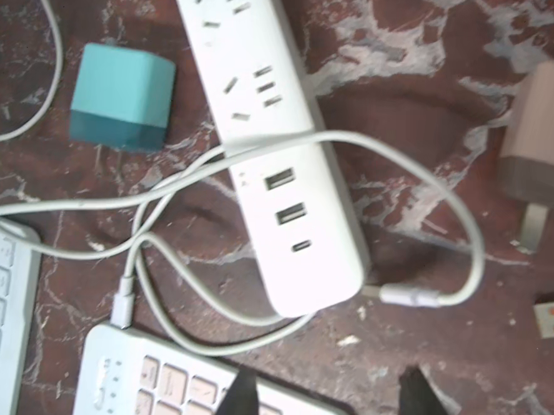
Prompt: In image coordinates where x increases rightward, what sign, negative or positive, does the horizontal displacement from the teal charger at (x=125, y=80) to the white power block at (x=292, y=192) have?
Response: positive

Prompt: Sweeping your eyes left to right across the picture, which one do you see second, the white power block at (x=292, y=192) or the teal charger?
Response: the white power block

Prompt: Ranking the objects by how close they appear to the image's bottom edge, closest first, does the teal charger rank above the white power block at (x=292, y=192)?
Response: no

